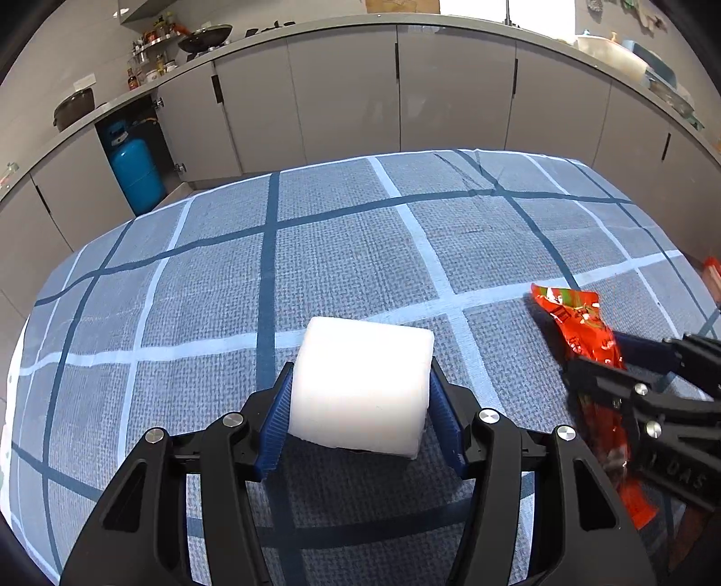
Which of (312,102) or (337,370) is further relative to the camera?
(312,102)

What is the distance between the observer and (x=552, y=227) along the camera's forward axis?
19.0 centimetres

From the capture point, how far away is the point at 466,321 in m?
0.142

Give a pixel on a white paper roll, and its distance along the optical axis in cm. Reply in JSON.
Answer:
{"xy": [361, 388], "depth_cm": 10.0}

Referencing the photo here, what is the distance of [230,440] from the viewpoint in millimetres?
66

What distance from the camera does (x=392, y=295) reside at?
6.23 inches

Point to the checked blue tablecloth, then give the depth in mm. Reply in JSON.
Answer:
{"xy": [361, 248], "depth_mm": 185}

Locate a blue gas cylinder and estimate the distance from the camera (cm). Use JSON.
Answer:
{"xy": [135, 171], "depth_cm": 103.4}

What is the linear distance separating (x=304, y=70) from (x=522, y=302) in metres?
1.142

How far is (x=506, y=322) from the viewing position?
0.139m

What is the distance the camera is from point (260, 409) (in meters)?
0.083

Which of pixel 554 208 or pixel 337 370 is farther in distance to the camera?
pixel 554 208

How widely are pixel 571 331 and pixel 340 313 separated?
13.2 cm

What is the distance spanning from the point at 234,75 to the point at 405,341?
1.340 m

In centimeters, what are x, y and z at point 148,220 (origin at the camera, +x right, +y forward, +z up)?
(-25.4, 25.8, 9.2)

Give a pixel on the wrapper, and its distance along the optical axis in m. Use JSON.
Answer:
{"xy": [577, 316], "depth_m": 0.121}

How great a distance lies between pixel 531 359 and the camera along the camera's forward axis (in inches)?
4.88

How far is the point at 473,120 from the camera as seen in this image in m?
0.829

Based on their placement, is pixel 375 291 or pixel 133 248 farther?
pixel 133 248

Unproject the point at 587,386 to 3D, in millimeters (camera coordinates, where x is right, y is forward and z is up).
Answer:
(116, 99, -45)

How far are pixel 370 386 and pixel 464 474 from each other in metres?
0.048
